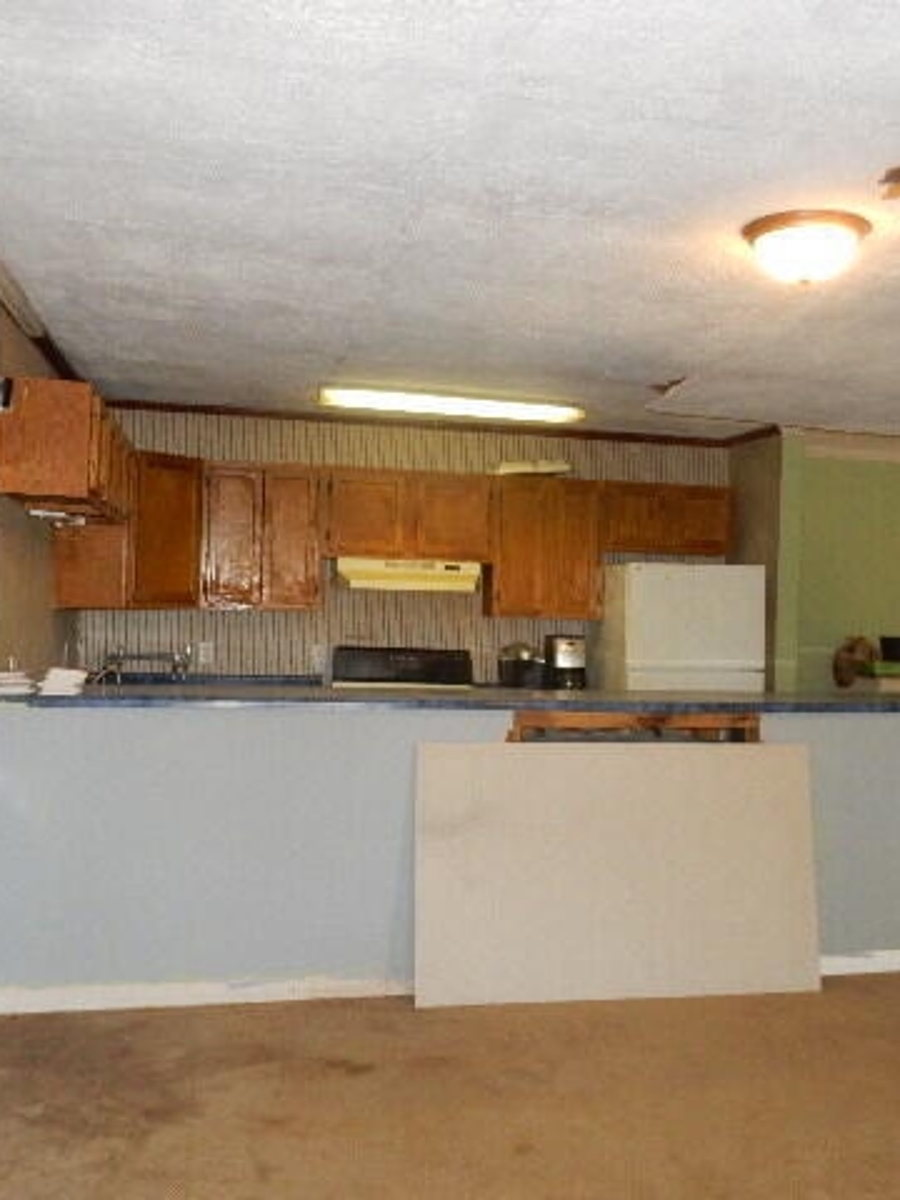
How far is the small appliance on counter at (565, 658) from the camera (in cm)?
658.2
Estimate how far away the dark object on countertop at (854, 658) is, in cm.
704.3
